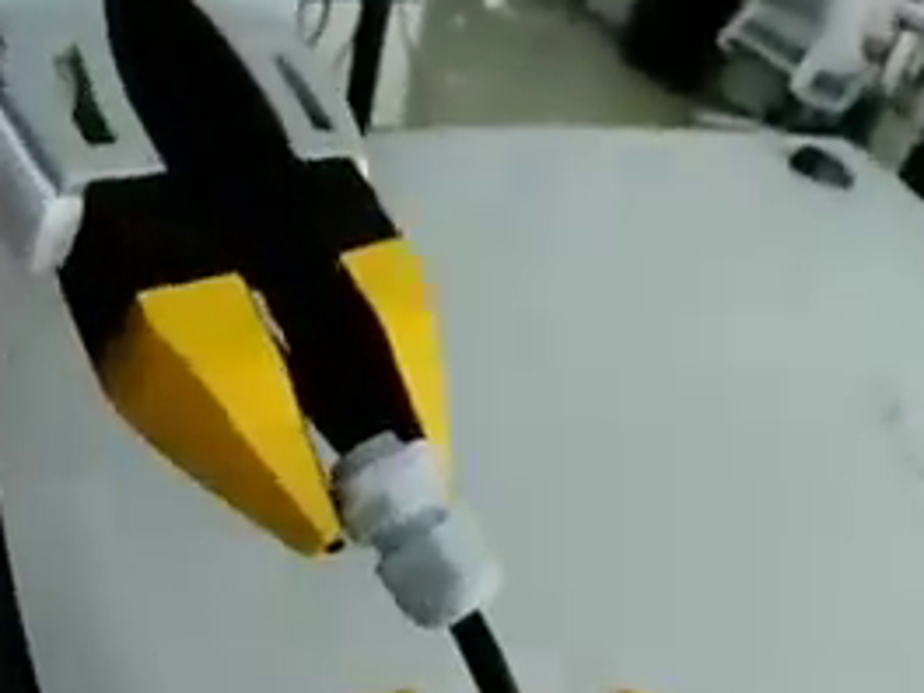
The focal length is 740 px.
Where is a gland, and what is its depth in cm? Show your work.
Pixel: (421, 533)
Edge pixels: (364, 446), (461, 617)
Size in the image = sqrt((461 - 364)^2 + (617 - 446)^2) = 197 px
Real size ≈ 3.4 cm
Distance from the camera = focal length * real size / size in the image = 740 * 3.4 / 197 = 12.8 cm
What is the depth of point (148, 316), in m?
0.11
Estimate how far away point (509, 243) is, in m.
0.57
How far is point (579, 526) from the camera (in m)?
0.38
